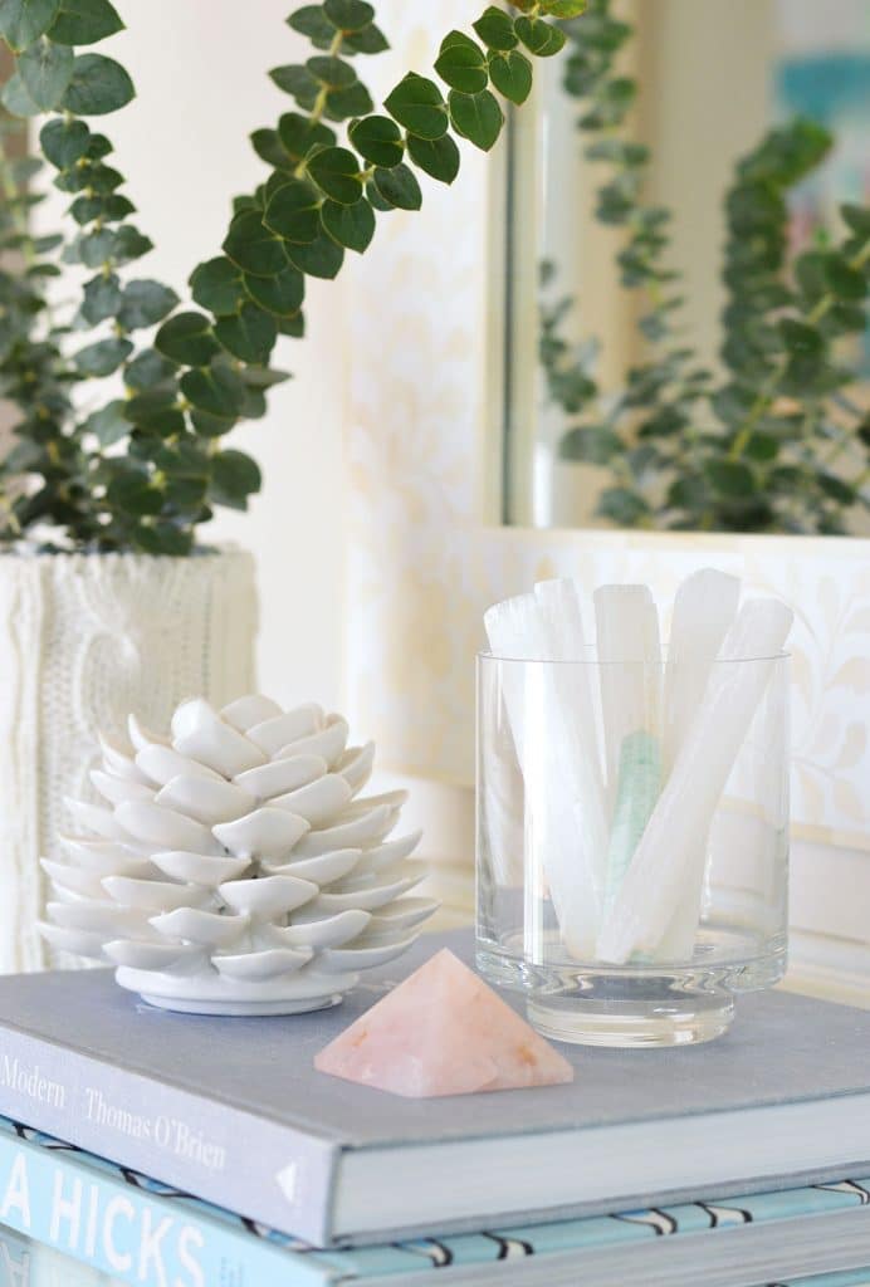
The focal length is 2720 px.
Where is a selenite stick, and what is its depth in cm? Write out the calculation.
Location: (684, 703)
Opposite edges: (675, 958), (703, 568)
Size in pixels = √((703 - 675)² + (958 - 568)²) = 391 px
Physical size ≈ 10.8 cm
Distance from the camera = focal length × physical size / size in pixels = 2720 × 10.8 / 391 = 75.1 cm
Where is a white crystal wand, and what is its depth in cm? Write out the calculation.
Location: (695, 784)
Opposite edges: (617, 962), (775, 601)
Size in pixels = √((775 - 617)² + (962 - 601)²) = 394 px
Physical size ≈ 10.7 cm
Distance from the camera = focal length × physical size / size in pixels = 2720 × 10.7 / 394 = 73.9 cm
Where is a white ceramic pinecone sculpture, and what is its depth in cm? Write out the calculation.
Location: (238, 862)
Opposite edges: (45, 870), (409, 855)
Size in pixels = √((409 - 45)² + (870 - 855)²) = 364 px
Physical size ≈ 10.4 cm
Distance from the camera = focal length × physical size / size in pixels = 2720 × 10.4 / 364 = 77.7 cm
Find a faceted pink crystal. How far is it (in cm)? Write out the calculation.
Location: (443, 1038)
Opposite edges: (337, 1036), (568, 1065)
Size in pixels = √((568 - 337)² + (1065 - 1036)²) = 233 px
Physical size ≈ 6.0 cm
Distance from the camera = focal length × physical size / size in pixels = 2720 × 6.0 / 233 = 70.0 cm
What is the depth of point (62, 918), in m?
0.780
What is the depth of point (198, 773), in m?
0.773
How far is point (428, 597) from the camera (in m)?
1.031
